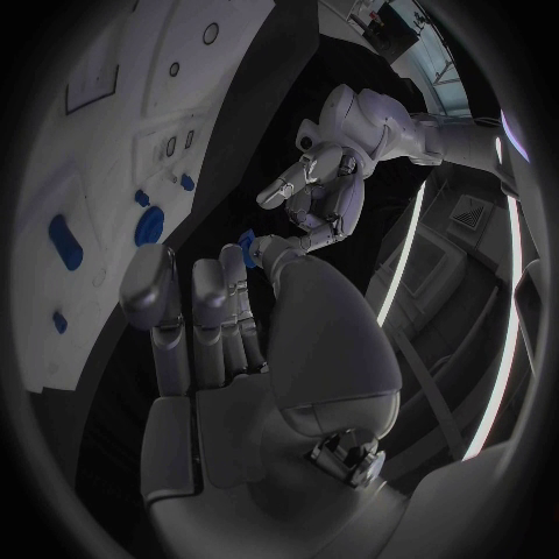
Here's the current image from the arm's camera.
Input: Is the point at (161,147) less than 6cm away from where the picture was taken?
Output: No
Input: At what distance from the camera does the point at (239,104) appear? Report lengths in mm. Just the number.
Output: 229
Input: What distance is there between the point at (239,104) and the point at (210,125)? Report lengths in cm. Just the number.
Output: 8.9
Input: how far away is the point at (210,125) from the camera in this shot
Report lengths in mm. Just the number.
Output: 194
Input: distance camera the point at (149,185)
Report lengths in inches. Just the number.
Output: 6.1
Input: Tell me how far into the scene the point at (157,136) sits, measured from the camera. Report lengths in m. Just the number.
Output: 0.115
